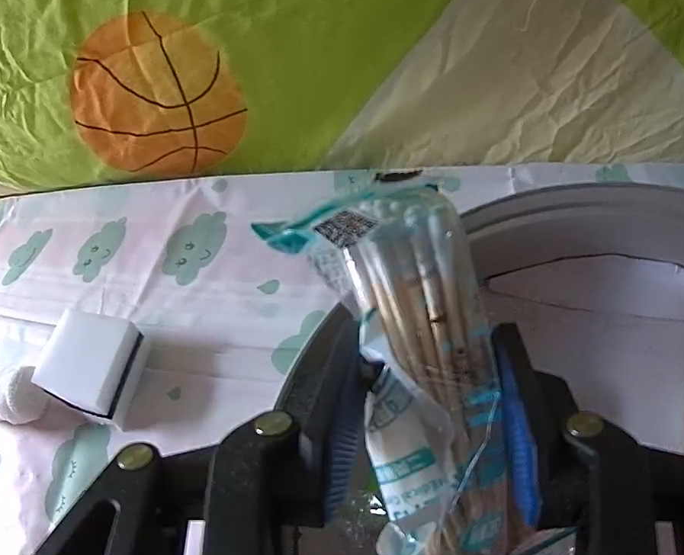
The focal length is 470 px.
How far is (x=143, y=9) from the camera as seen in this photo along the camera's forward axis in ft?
0.763

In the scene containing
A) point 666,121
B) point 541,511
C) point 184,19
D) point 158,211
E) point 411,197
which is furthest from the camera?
point 158,211

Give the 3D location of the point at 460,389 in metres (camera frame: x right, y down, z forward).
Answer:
(0.025, 0.025, 0.098)

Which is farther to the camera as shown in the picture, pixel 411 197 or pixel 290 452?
pixel 411 197

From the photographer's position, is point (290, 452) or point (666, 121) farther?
point (666, 121)

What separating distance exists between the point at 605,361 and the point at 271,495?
0.589 feet

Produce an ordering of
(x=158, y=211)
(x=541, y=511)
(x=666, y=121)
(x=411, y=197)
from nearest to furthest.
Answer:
(x=541, y=511), (x=411, y=197), (x=666, y=121), (x=158, y=211)

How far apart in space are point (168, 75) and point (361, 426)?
0.261 metres

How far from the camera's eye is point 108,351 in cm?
22.3

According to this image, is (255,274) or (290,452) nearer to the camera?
(290,452)

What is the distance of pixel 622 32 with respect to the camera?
0.226 meters

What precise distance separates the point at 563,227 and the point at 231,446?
0.598 feet

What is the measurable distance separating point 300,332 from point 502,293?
0.349 feet

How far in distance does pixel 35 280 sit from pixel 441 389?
1.157ft

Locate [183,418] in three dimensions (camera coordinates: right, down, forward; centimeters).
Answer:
(-8.2, 7.2, 22.1)

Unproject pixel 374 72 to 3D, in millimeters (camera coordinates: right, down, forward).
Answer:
(17, -128, 273)

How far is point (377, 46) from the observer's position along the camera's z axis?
10.07 inches

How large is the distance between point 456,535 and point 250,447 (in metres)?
0.051

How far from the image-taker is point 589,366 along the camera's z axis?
0.627ft

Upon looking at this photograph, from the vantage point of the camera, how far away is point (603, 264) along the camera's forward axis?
0.696 feet

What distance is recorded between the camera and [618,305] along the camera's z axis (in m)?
0.205

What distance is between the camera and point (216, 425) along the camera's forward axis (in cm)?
21.6

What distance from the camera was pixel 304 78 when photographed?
276mm
